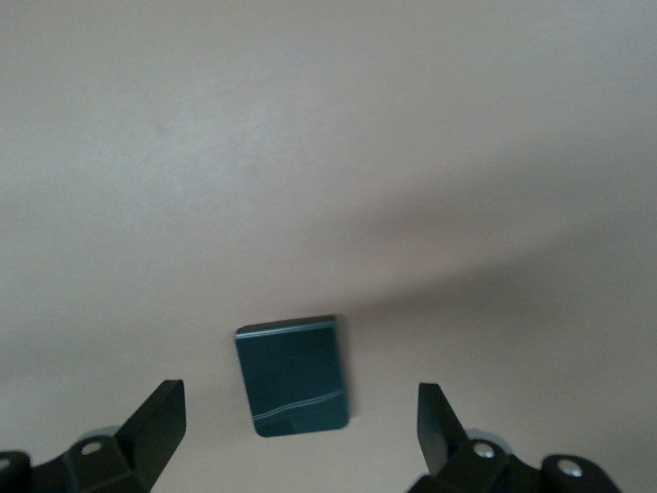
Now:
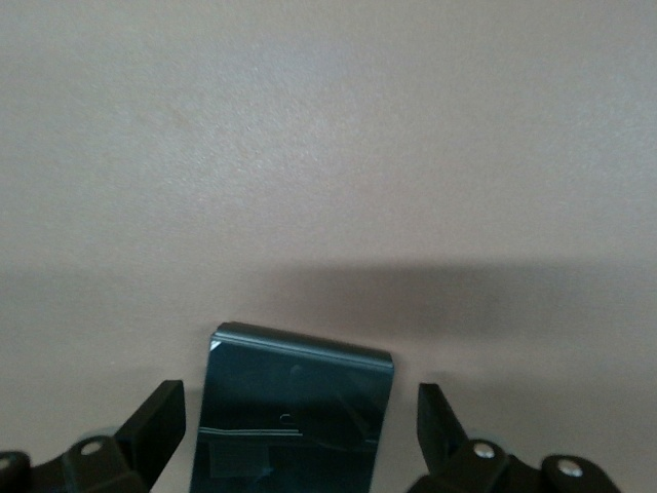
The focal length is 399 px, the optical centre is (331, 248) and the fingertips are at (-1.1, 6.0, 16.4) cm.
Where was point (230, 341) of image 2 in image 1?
[251, 337]
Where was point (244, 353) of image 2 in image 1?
[265, 345]
